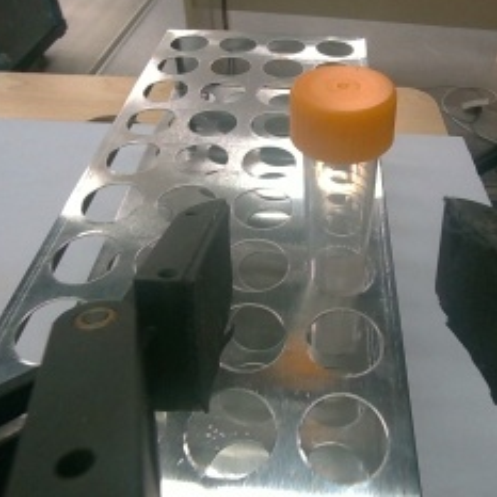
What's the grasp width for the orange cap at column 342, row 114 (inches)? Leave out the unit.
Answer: 0.8
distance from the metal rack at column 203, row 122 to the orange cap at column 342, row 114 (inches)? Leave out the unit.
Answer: 4.5
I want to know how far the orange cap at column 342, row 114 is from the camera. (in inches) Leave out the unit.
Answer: 3.3
